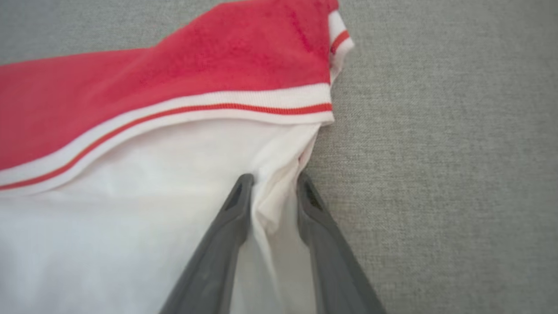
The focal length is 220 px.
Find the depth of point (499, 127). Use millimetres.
102 millimetres.
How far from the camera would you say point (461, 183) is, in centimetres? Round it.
10 centimetres.
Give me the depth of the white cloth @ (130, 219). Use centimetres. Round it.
9 centimetres.
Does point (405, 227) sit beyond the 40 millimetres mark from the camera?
Yes.
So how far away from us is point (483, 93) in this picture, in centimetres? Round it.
11 centimetres.
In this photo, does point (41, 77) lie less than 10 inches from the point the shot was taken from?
Yes.
